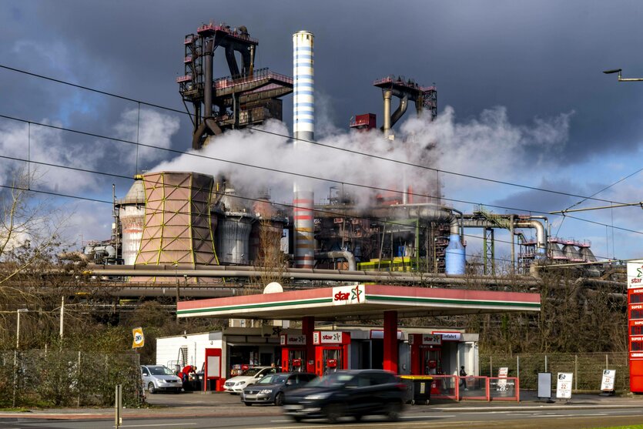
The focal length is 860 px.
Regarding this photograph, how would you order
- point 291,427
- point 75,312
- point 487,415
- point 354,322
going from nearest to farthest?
1. point 291,427
2. point 487,415
3. point 75,312
4. point 354,322

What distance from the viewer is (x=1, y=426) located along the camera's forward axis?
845 inches

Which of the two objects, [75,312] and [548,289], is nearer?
[75,312]

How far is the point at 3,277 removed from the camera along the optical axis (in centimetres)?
4300

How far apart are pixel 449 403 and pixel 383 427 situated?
17946 mm

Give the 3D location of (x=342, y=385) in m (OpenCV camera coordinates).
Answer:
(0.60, 4.89, 24.59)

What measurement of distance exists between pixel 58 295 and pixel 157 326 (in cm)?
2087

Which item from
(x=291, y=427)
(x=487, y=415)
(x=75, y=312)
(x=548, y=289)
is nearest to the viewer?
(x=291, y=427)

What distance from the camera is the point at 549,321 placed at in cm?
7225

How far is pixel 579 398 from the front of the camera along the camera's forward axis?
149 feet

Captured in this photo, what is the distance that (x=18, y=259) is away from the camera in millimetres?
51312

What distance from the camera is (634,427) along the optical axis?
803 inches

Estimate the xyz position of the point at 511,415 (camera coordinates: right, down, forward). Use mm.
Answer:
(6502, 6870, 29375)

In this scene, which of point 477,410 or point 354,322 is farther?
point 354,322

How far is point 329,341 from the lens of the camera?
4284cm

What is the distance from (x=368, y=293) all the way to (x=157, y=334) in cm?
3961

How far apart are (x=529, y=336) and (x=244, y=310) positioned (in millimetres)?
38385

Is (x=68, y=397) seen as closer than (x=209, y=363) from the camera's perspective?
Yes

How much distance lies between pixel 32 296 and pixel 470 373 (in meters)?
25.5

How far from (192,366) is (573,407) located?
20941 millimetres

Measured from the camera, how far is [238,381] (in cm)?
4238

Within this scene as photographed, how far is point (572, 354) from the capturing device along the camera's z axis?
53.2m

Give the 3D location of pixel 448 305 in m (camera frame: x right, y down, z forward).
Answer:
(5.81, 4.15, 39.28)
